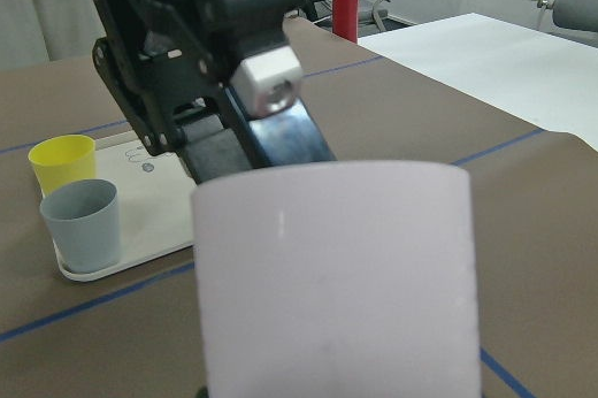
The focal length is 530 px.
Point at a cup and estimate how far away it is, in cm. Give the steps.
Pixel: (81, 209)
Endpoints: (71, 183), (105, 267)
Apparent size = sqrt((105 - 71)^2 + (267 - 183)^2) = 91 px
Real size ≈ 9.9 cm
Depth = focal length * real size / apparent size = 530 * 9.9 / 91 = 57.7 cm
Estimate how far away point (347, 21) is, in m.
1.320
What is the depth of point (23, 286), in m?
0.566
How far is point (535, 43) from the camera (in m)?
1.515
